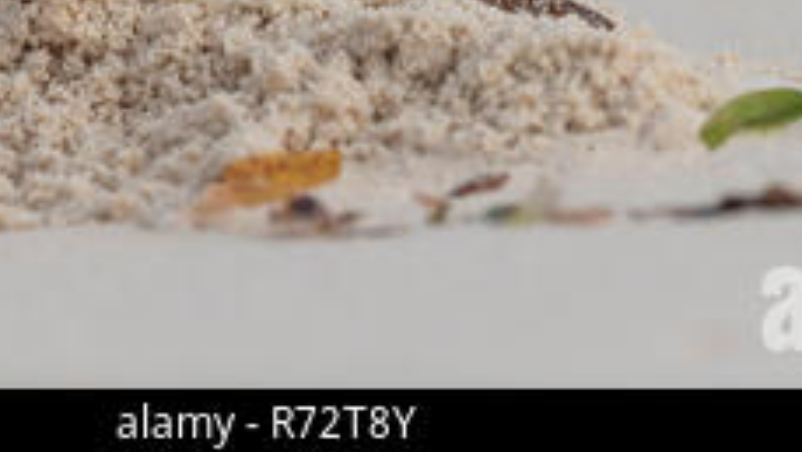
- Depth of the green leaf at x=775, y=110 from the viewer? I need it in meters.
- approx. 0.820m
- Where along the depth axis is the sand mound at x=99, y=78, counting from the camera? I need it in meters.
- approx. 0.890m
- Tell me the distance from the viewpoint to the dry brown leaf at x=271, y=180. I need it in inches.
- approx. 31.1in
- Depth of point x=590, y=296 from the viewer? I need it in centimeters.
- approx. 70.0cm
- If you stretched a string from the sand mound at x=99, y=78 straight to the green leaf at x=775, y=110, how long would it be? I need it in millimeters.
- approx. 191mm
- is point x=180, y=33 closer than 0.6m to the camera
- no
